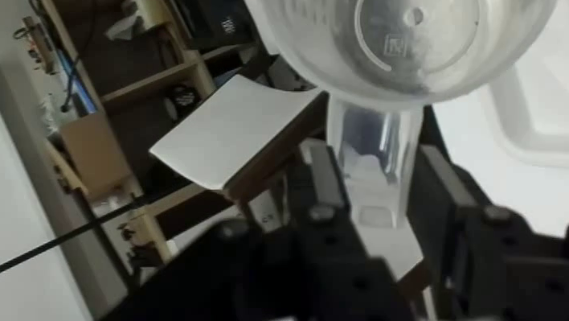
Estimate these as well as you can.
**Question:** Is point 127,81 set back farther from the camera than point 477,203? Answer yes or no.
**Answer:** yes

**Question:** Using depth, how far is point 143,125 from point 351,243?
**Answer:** 2013 millimeters

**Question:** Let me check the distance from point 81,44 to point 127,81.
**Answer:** 198 millimeters

